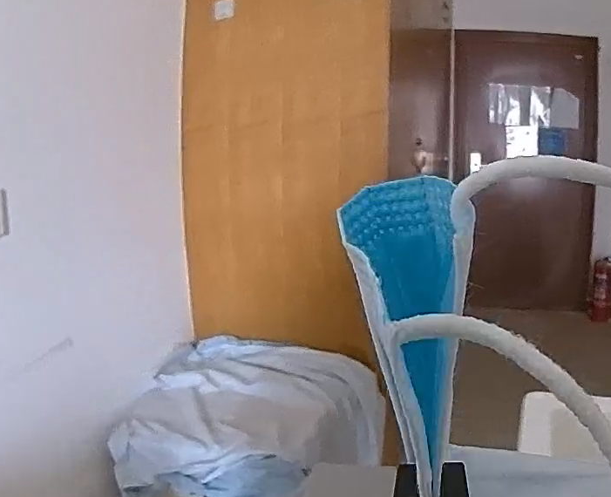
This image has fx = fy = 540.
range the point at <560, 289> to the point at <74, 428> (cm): 342
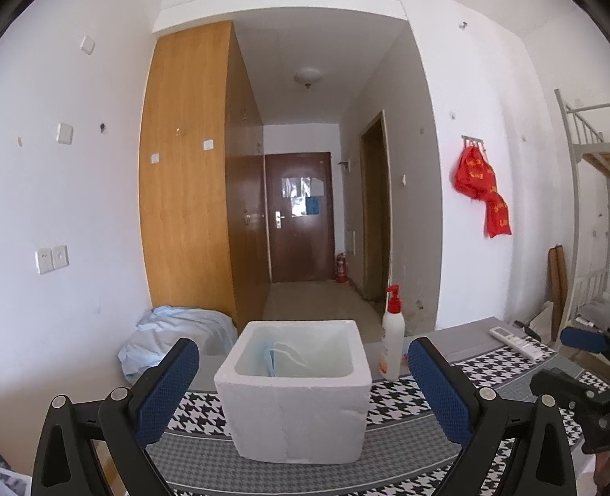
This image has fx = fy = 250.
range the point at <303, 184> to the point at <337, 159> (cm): 69
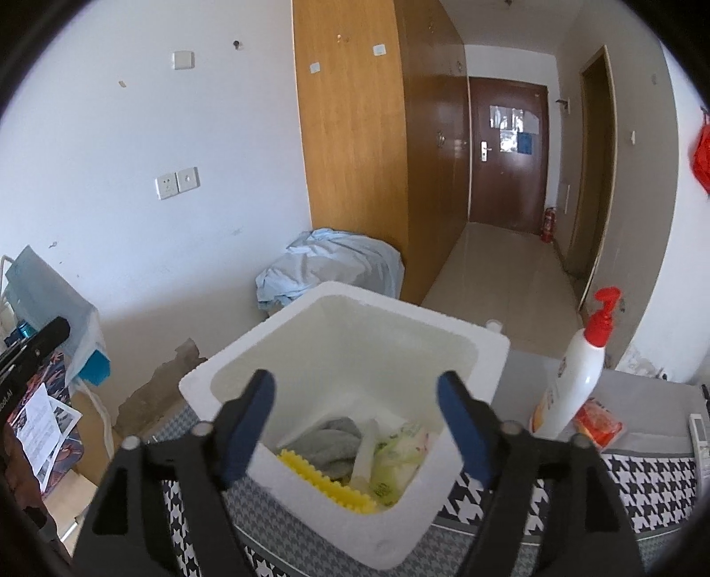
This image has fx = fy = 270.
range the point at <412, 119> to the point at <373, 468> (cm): 134
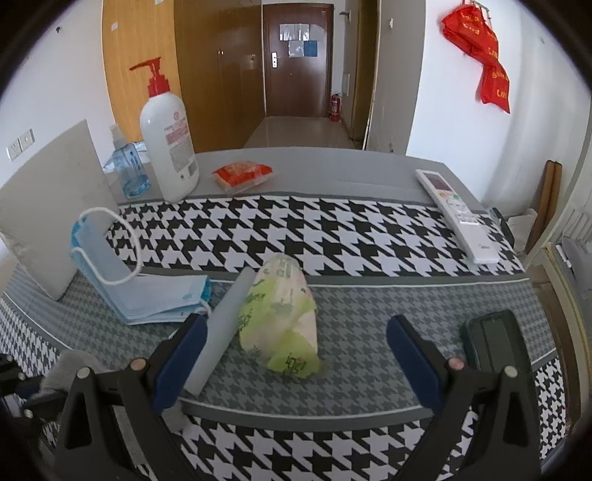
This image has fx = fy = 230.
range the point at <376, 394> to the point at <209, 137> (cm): 176
